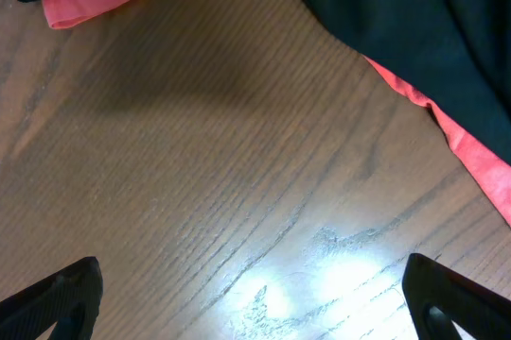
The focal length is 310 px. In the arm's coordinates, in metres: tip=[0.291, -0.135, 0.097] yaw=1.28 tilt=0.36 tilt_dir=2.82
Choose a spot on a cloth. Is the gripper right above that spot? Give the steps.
Cloth: at (467, 48)
Where the gripper would land: (248, 210)
Gap right in the picture ≈ 0.129 m
Gap up in the picture ≈ 0.101 m
Picture right, in the arm's axes = (cos(yaw), sin(yaw)) = (cos(1.28), sin(1.28)) = (0.287, 0.958)
Picture up, in the arm's axes = (-sin(yaw), cos(yaw)) = (-0.958, 0.287)
Move = gap right × picture right + gap up × picture up = 0.129 × (0.287, 0.958) + 0.101 × (-0.958, 0.287) = (-0.060, 0.153) m
Target = tip + move = (0.291, -0.135) + (-0.060, 0.153) = (0.231, 0.018) m
Length of the move = √((-0.060)² + 0.153²) = 0.164 m
Lined up (within 0.02 m)? 0.164 ≥ 0.02, so no
